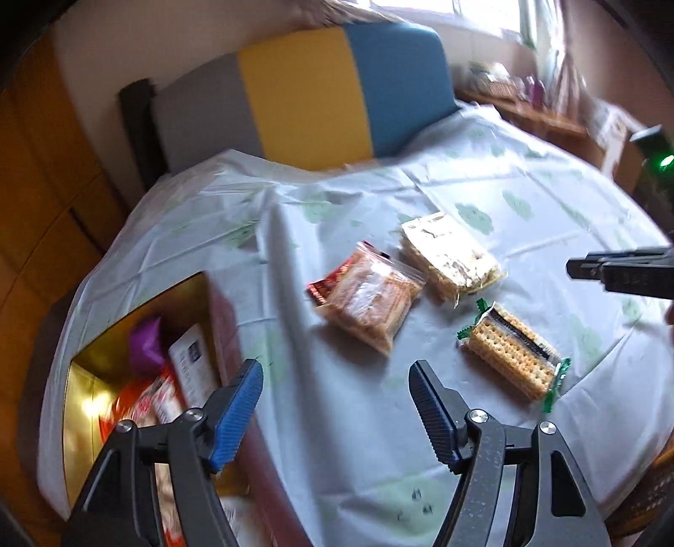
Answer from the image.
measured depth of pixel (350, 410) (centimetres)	17.9
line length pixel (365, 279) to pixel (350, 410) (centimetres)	10.8
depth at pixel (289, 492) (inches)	5.9
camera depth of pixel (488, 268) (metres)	0.222
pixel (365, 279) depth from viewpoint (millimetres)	219
